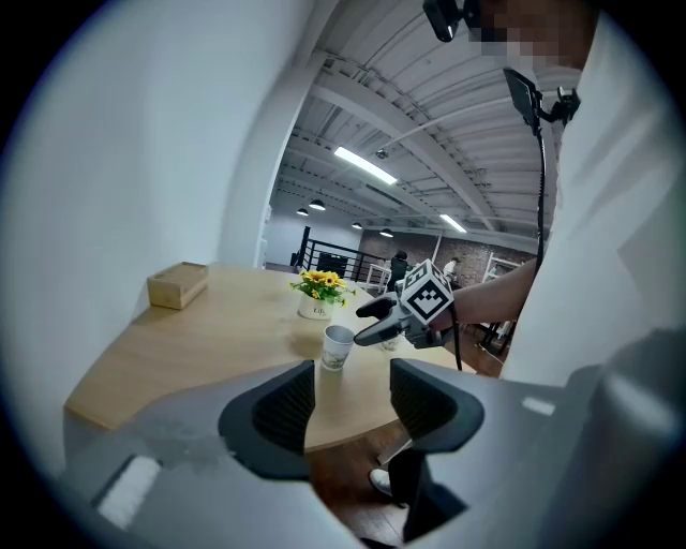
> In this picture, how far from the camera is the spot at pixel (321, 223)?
489.3 cm, roughly.
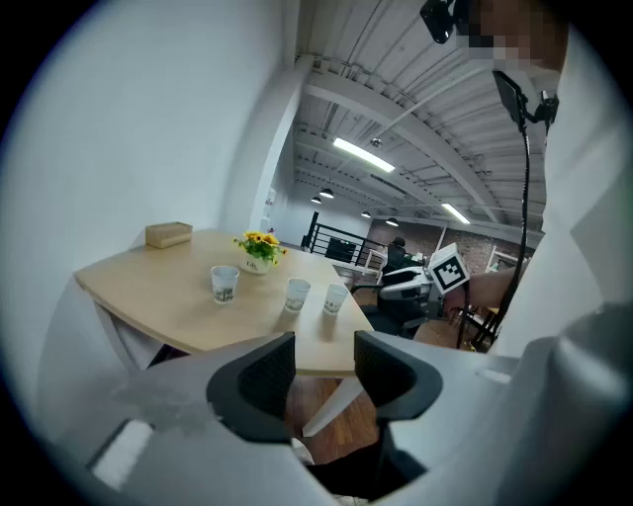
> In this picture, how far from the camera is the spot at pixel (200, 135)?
57.2 cm, roughly.
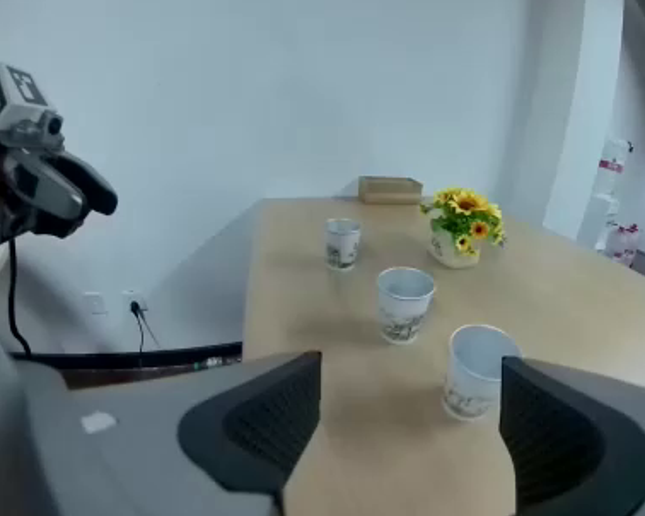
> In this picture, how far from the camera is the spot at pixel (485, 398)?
20.0 cm, roughly.
